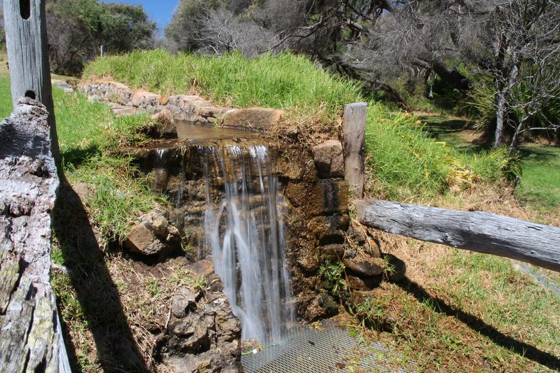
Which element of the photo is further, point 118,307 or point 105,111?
point 105,111

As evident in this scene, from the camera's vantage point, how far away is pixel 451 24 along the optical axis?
404 inches

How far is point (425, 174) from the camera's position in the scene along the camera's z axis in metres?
6.29

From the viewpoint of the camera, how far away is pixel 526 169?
8.72 meters

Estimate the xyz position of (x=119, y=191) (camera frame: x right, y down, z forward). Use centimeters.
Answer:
(-148, 4, 379)

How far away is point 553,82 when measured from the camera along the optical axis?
7.19 m

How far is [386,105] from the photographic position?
13.5 m

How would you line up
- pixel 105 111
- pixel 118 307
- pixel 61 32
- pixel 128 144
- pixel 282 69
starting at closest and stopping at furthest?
pixel 118 307, pixel 128 144, pixel 105 111, pixel 282 69, pixel 61 32

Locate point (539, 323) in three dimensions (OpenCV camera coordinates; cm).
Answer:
(260, 137, 427)

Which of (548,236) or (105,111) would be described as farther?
(105,111)

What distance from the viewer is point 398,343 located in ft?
13.8

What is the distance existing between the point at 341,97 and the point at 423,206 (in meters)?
2.22

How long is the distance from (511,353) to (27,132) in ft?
14.0

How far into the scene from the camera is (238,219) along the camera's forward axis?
14.2ft

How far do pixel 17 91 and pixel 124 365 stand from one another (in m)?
2.49

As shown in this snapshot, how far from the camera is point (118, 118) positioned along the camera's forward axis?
4886 millimetres

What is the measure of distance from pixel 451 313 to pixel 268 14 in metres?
11.8

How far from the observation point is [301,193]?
4.79m

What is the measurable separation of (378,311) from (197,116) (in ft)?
13.3

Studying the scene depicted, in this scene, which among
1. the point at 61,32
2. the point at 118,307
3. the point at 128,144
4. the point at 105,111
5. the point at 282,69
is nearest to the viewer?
the point at 118,307

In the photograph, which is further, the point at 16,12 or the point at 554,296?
the point at 554,296

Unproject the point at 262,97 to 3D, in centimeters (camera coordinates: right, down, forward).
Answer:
(-27, -133, 634)

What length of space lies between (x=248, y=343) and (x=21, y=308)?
10.7ft
